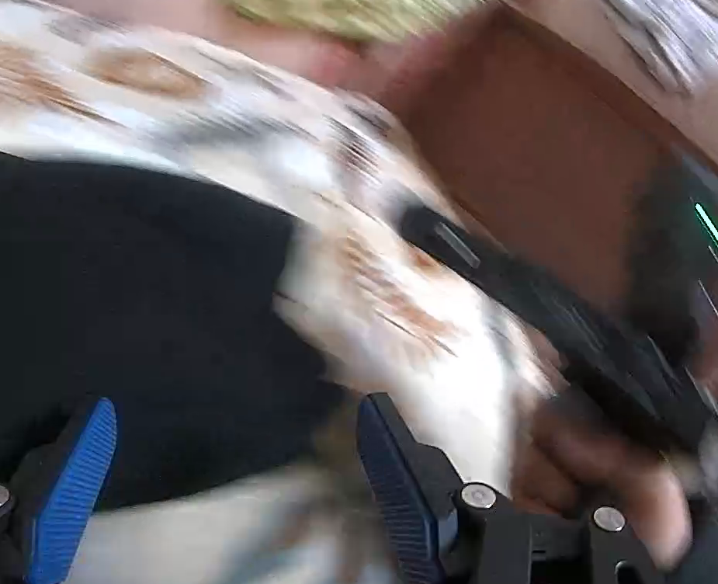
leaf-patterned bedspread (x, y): (74, 80)
